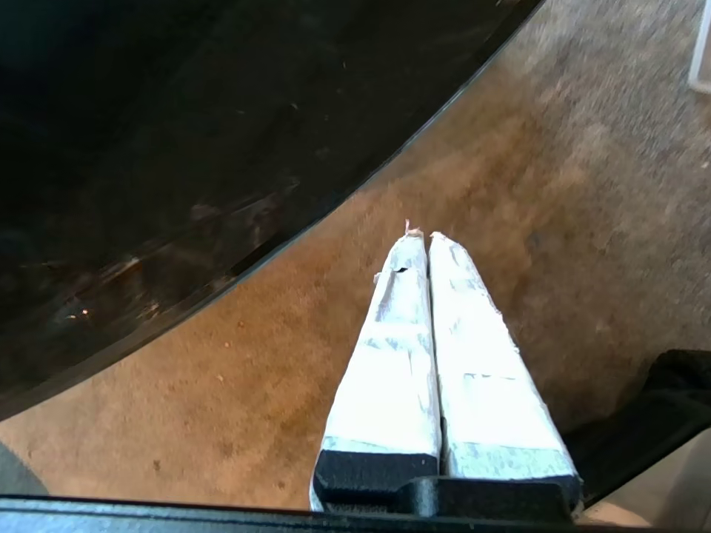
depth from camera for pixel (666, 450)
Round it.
around 13 in
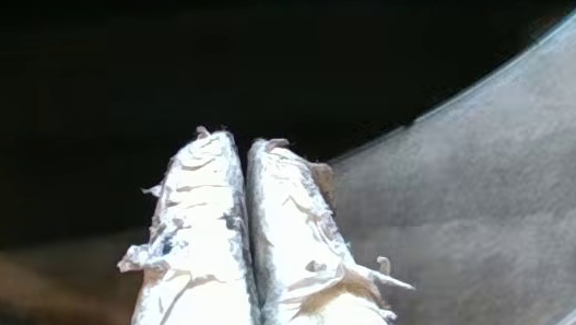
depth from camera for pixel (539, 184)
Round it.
around 30 in
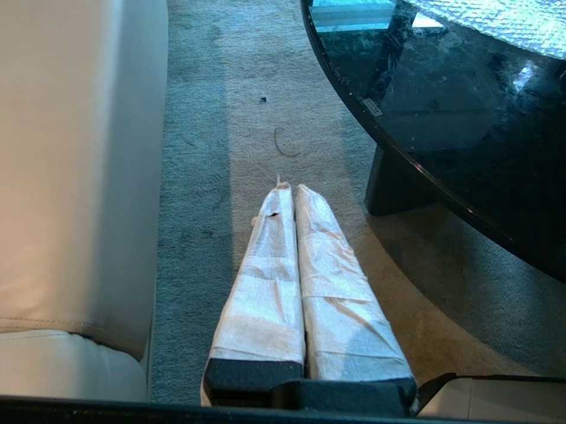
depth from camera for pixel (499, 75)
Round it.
around 17 in
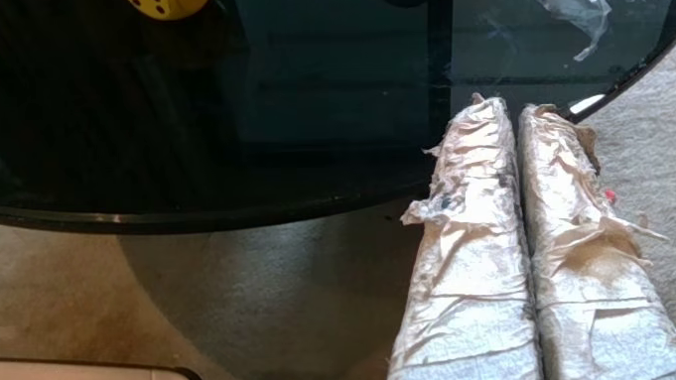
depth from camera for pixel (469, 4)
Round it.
around 19 in
